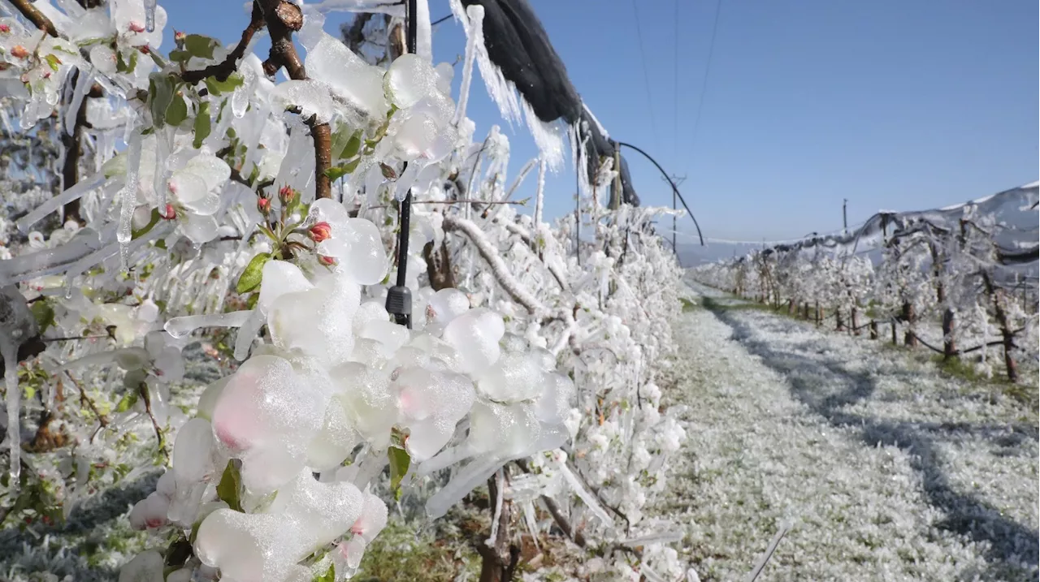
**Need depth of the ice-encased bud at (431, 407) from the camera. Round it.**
Maybe 17 in.

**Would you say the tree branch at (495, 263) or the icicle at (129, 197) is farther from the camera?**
The tree branch, it's more distant.

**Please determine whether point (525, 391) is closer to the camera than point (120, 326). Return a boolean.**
true

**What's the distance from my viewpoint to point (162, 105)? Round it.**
Depth: 20 in.

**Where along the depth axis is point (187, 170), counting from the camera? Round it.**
Around 23 in.

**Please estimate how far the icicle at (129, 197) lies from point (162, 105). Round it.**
Looks like 3 in.

